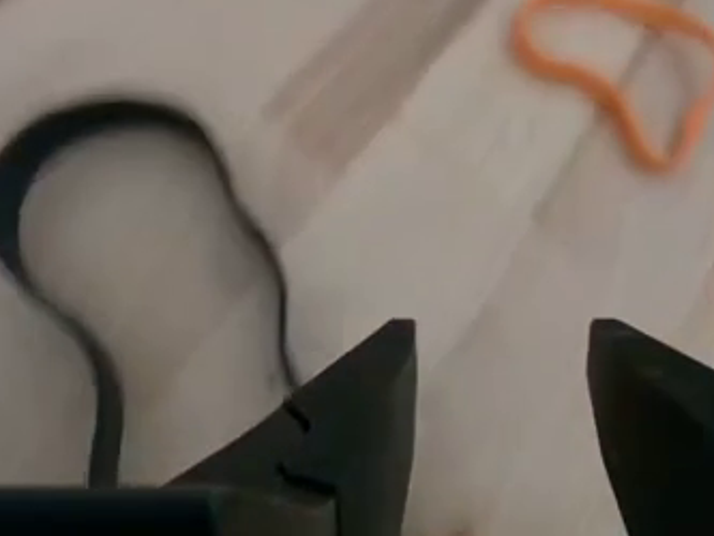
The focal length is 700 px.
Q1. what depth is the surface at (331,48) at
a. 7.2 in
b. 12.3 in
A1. a.

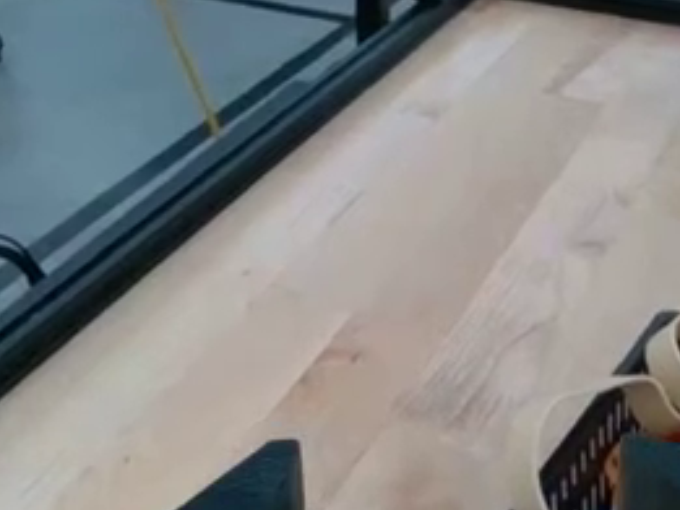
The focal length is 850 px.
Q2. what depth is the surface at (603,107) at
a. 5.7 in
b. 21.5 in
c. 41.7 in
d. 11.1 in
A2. b.

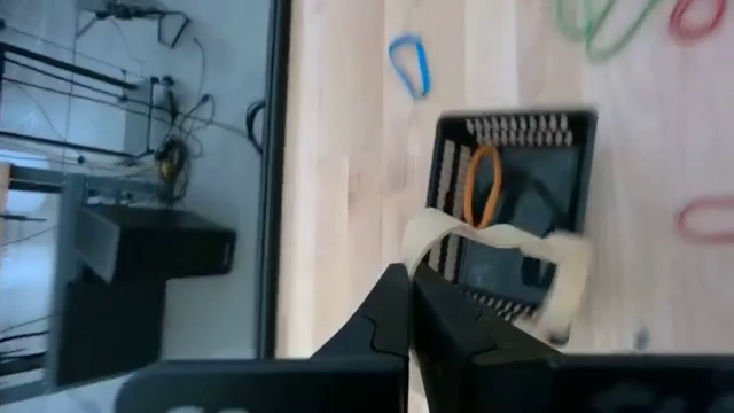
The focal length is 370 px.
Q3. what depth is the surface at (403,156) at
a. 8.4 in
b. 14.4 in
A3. b.

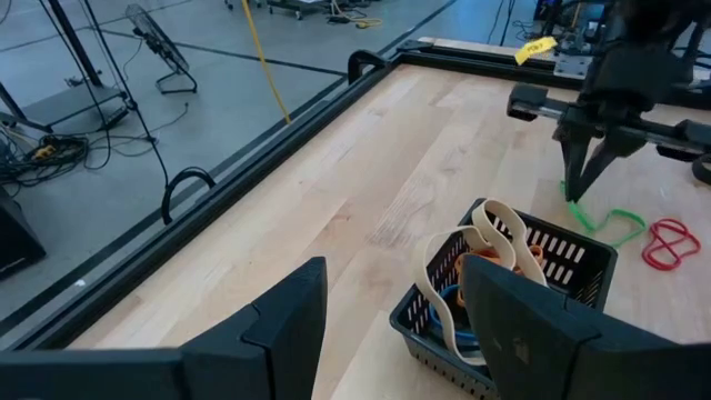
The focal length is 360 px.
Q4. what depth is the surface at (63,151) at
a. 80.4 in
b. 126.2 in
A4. a.

